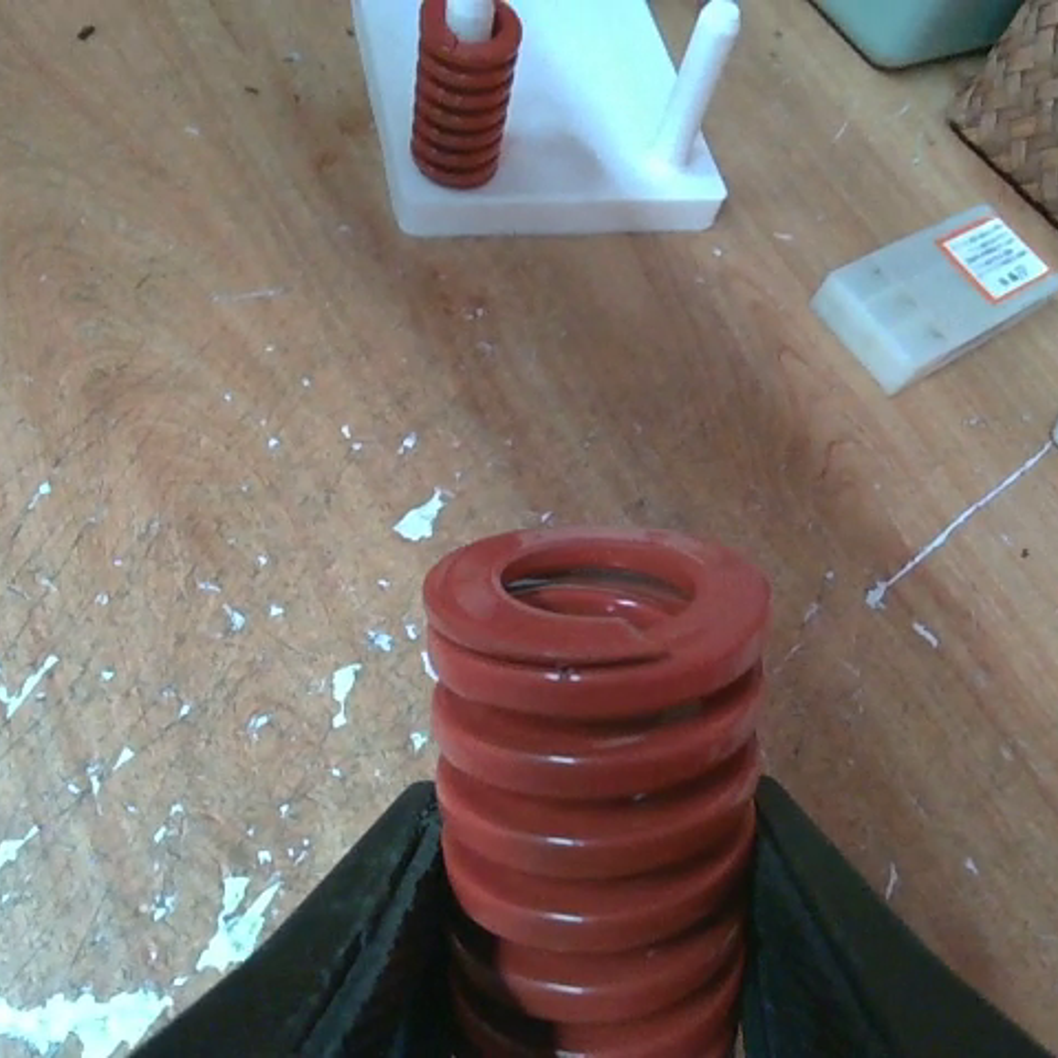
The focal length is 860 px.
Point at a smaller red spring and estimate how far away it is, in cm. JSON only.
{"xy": [466, 89], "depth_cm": 25.4}
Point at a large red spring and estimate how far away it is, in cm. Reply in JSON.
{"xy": [594, 662], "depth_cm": 6.0}
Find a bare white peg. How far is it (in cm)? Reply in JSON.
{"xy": [699, 84], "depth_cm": 28.3}
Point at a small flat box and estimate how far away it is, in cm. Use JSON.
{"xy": [933, 287], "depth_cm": 31.5}
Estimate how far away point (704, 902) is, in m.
0.07
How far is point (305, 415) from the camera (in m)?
0.25
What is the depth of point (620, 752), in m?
0.06
